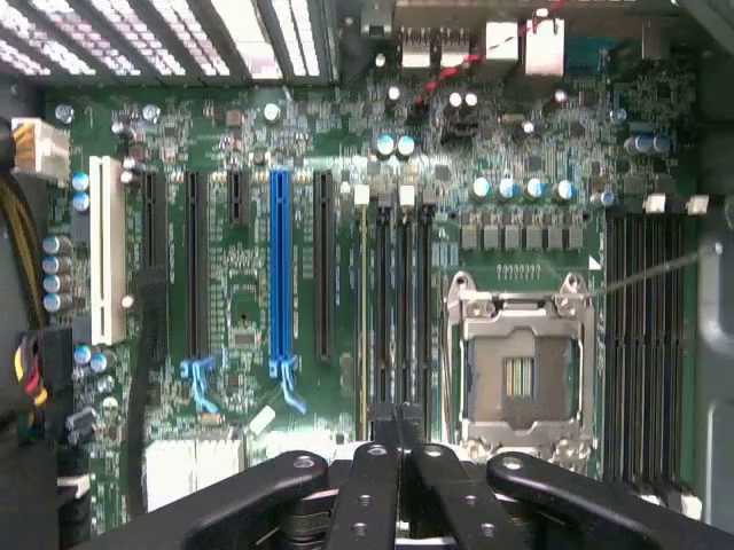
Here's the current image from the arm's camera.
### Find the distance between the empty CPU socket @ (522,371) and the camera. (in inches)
That's 8.8 in.

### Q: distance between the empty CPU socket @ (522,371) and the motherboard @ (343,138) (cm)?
Around 14.6 cm, point to point.

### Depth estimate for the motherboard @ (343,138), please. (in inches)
The depth is 8.8 in.

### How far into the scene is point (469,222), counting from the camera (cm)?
22.3 cm from the camera.

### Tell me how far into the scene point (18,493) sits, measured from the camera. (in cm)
Approximately 17.9 cm.

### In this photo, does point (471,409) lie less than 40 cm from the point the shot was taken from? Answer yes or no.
yes

